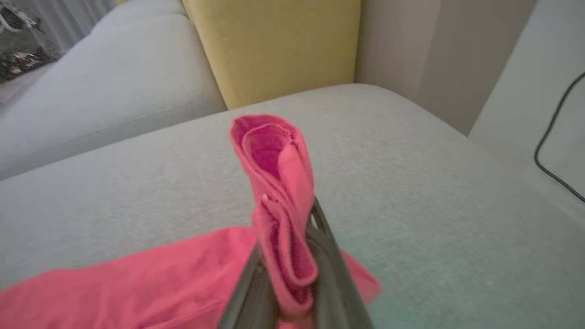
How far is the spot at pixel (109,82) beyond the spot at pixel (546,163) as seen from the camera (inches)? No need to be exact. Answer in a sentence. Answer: The spot at pixel (109,82) is farther from the camera than the spot at pixel (546,163) by 3 inches.
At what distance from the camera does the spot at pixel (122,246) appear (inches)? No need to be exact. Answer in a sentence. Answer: The spot at pixel (122,246) appears at a camera distance of 8 inches.
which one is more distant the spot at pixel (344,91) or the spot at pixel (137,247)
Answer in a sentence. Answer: Looking at the spot at pixel (344,91) and the spot at pixel (137,247), the one further back is the spot at pixel (344,91).
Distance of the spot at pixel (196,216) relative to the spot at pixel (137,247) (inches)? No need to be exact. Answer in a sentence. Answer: The Euclidean distance from the spot at pixel (137,247) to the spot at pixel (196,216) measures 2 inches.
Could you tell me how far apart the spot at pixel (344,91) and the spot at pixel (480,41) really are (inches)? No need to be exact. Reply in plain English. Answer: Straight-line distance, the spot at pixel (344,91) to the spot at pixel (480,41): 10 inches.
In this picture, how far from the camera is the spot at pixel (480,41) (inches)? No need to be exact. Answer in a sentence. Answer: The camera is separated from the spot at pixel (480,41) by 15 inches.
